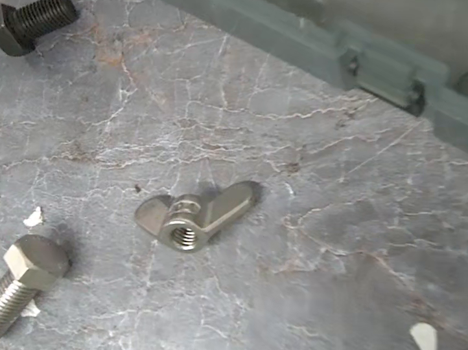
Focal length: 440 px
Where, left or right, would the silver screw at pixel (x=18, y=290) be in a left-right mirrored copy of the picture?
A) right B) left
A
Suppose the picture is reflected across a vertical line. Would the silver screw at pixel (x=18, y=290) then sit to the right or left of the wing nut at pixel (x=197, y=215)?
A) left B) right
B
